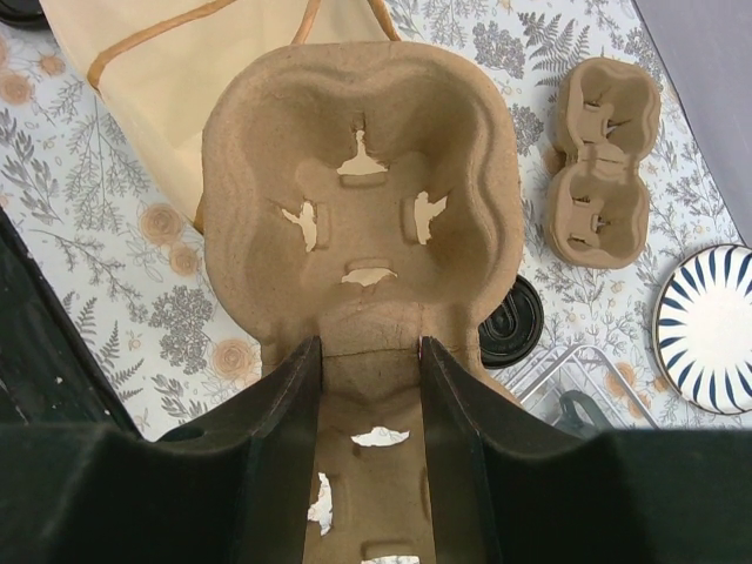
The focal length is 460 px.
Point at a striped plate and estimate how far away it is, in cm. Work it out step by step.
Location: (703, 311)
Opposite edges: (702, 250), (702, 408)
Size in the image = 408 - 250 = 158 px
True size: about 18.7 cm
Distance = focal length * true size / size in the image = 460 * 18.7 / 158 = 54.4 cm
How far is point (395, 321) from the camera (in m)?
0.145
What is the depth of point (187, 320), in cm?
44.6
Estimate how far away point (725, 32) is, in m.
0.494
